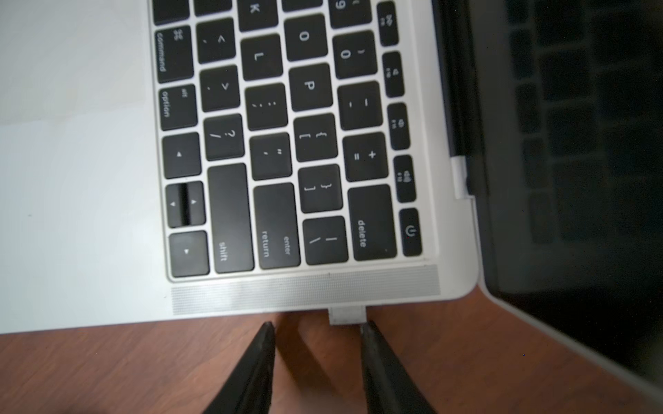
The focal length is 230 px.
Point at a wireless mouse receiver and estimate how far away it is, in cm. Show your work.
Location: (348, 315)
Edges: (328, 316), (366, 314)
Span in pixels = √((366 − 328)² + (316 − 314)²) = 38 px
Real span ≈ 1.6 cm
Distance = focal length × real span ÷ span in pixels = 230 × 1.6 ÷ 38 = 9.7 cm
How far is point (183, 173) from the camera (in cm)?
9.5
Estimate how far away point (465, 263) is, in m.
0.090
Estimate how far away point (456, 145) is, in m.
0.087
